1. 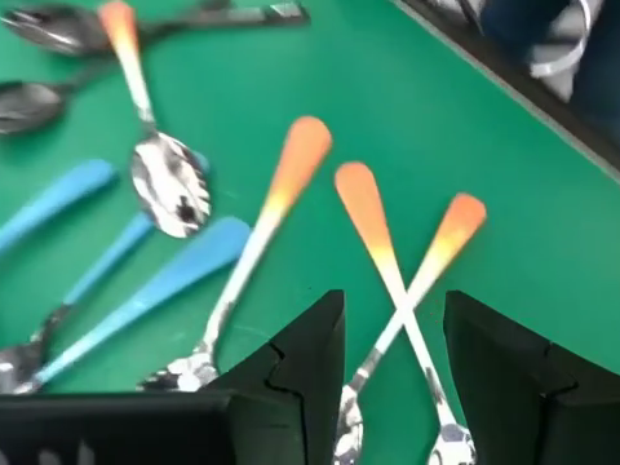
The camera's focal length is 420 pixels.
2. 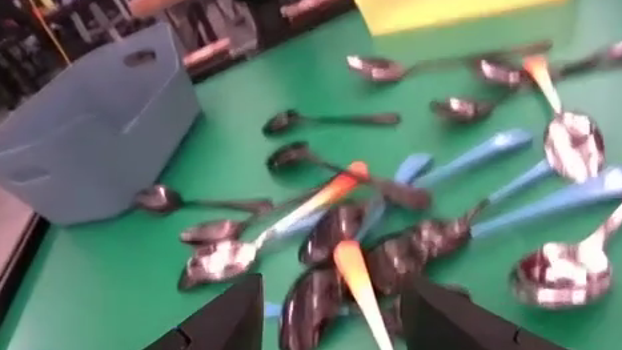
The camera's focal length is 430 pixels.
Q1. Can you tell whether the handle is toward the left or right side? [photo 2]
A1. right

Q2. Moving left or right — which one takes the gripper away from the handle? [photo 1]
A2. right

